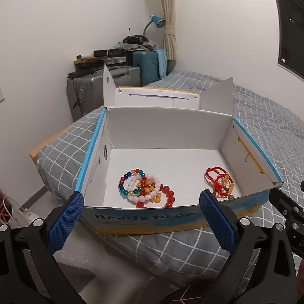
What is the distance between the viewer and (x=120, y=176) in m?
0.31

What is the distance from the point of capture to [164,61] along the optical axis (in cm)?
104.7

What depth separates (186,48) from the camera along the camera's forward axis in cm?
104.8

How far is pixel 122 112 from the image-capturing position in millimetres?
312

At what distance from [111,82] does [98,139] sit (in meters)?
0.24

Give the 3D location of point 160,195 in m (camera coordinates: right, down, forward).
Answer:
(0.018, 0.087, 0.277)

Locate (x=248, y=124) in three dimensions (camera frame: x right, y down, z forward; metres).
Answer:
(0.510, -0.144, 0.623)

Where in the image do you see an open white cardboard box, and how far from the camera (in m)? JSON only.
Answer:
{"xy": [165, 126], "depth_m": 0.348}

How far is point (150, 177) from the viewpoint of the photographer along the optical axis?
295 millimetres

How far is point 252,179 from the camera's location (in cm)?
26.7

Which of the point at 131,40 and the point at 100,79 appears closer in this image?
the point at 100,79

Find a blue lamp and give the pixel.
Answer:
[154, 21]

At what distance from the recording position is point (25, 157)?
62.5 cm

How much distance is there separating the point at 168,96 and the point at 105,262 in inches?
34.41

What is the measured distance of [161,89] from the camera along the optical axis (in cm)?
53.2

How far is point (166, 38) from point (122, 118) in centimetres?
112.1

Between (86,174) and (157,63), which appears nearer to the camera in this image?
(86,174)

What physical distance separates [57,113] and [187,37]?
4.091 ft

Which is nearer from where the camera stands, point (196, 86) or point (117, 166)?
point (117, 166)
